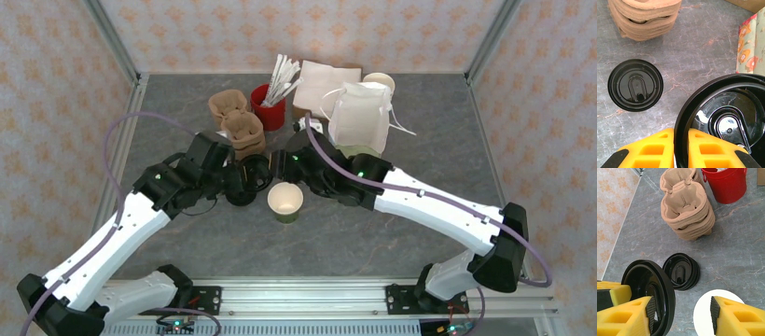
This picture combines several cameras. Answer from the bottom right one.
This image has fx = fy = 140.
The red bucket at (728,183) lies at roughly 12.6 in from the camera.
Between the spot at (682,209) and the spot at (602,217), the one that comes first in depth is the spot at (682,209).
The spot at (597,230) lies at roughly 23.3 in from the camera.
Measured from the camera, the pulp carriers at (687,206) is 13.7 in away.
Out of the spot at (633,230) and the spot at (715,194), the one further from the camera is the spot at (633,230).
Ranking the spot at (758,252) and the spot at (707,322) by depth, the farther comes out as the spot at (758,252).
